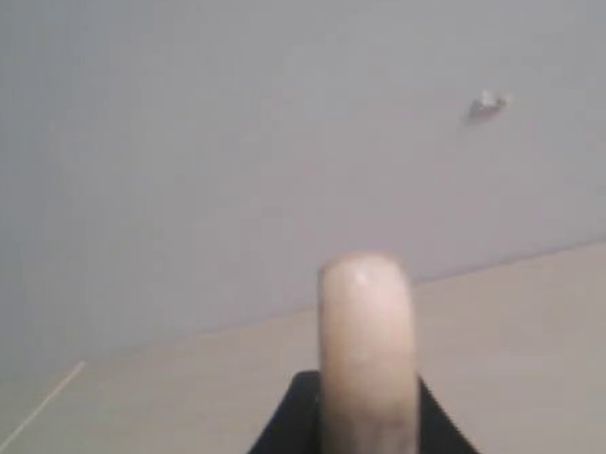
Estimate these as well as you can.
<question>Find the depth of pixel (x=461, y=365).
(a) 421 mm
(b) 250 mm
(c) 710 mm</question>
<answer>(a) 421 mm</answer>
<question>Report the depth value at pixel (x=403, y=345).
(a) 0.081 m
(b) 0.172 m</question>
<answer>(a) 0.081 m</answer>
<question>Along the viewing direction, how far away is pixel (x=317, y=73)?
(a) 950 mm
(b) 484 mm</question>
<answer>(b) 484 mm</answer>
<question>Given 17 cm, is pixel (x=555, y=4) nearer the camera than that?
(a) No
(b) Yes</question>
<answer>(a) No</answer>
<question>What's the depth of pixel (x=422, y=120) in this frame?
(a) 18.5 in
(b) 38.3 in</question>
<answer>(a) 18.5 in</answer>
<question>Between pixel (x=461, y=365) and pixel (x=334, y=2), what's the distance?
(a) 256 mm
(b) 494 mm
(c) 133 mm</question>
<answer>(a) 256 mm</answer>
